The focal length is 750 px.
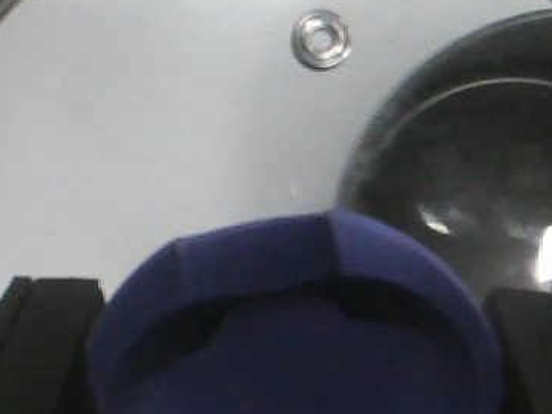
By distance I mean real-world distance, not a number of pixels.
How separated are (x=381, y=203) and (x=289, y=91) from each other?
6.5 cm

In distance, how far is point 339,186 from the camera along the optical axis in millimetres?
329

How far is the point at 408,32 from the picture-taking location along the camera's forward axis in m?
0.325

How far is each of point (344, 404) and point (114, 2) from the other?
0.870ft

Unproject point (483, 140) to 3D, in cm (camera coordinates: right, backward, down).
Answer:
(8.4, -30.3, -2.7)

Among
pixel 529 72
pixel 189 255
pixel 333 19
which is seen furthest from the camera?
pixel 333 19

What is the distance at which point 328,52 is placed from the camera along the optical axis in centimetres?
32.5

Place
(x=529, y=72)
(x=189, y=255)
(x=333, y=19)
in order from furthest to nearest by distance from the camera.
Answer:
(x=333, y=19)
(x=529, y=72)
(x=189, y=255)

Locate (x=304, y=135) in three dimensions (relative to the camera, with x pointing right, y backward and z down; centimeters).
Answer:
(1.2, -32.8, -3.1)

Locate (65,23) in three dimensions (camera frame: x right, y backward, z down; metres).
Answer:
(-0.092, -0.328, -0.080)

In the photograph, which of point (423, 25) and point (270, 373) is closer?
point (270, 373)

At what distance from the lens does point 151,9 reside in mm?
327

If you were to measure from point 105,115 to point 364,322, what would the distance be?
0.251 m

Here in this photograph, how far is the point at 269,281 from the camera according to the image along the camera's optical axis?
3.73 inches

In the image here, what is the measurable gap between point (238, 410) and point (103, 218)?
24.0cm

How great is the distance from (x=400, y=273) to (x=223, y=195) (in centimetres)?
23.9

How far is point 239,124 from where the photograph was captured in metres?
0.328

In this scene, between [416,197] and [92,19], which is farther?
[92,19]

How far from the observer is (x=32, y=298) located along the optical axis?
10.3 cm

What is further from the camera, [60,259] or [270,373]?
[60,259]

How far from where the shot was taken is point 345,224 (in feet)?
0.304

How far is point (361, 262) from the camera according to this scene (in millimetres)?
93

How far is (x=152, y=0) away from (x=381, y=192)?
0.427 feet
